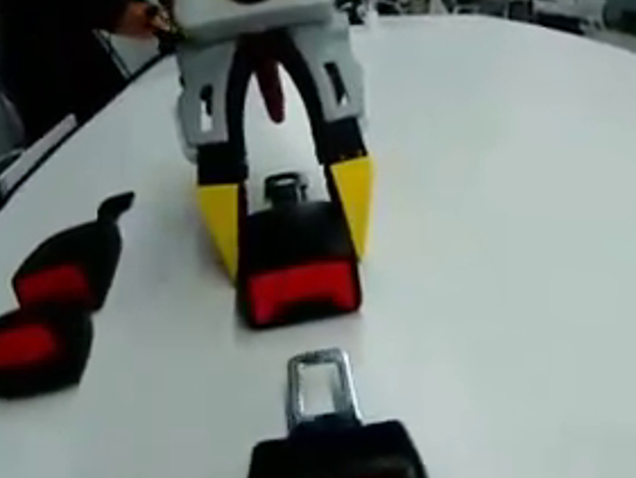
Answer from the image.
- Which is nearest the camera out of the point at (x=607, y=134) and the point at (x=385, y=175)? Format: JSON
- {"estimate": "point at (x=385, y=175)"}
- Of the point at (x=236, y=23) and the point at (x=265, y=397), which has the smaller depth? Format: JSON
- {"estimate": "point at (x=265, y=397)"}
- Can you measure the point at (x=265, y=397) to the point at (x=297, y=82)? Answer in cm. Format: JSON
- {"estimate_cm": 16.2}
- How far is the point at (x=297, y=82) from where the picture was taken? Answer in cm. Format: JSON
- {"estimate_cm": 24.6}
